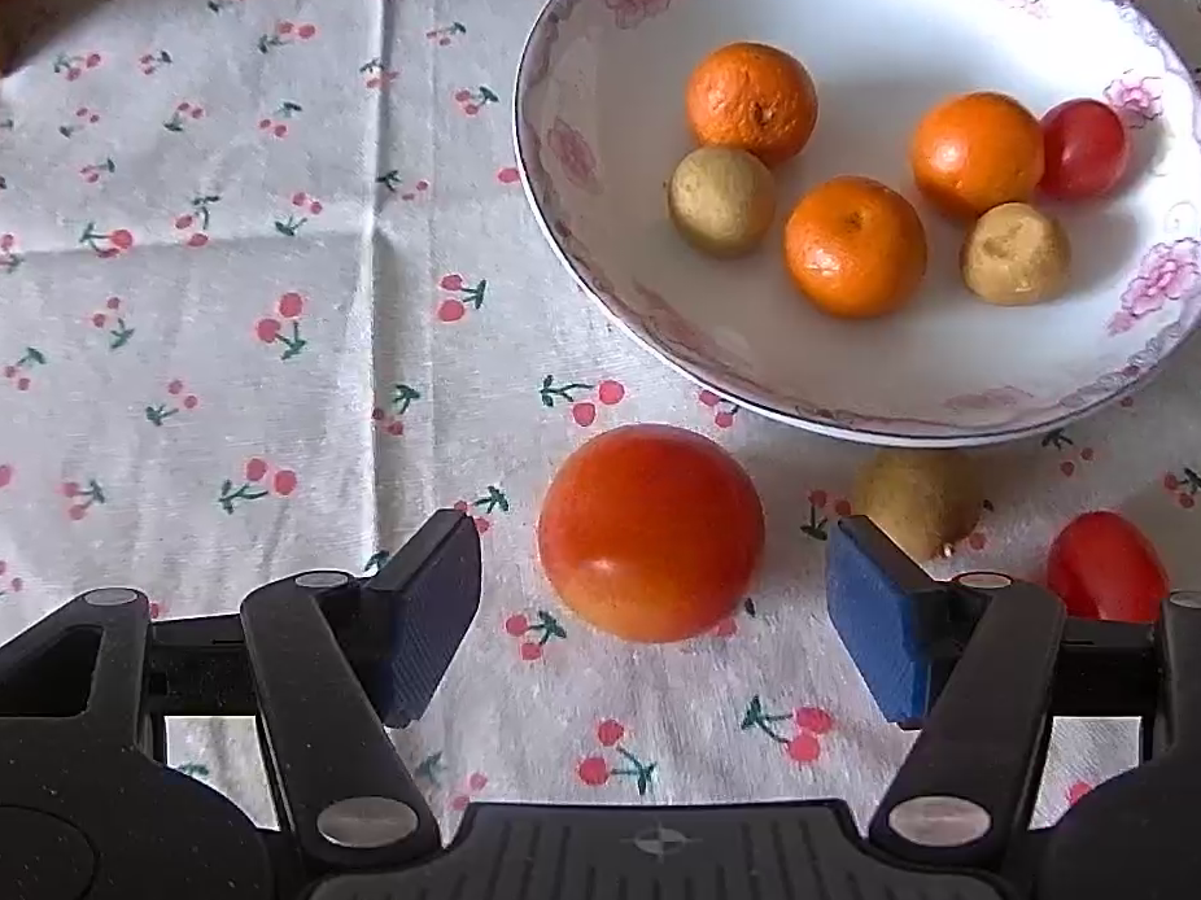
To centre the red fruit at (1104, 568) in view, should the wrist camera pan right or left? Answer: right
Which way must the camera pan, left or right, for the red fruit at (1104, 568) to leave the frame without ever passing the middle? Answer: left
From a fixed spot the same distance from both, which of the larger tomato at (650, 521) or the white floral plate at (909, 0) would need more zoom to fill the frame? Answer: the larger tomato
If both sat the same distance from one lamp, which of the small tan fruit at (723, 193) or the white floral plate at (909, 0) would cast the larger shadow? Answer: the white floral plate
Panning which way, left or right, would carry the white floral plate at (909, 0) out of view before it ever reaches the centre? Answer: left
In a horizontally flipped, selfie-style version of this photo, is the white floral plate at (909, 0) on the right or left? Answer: left
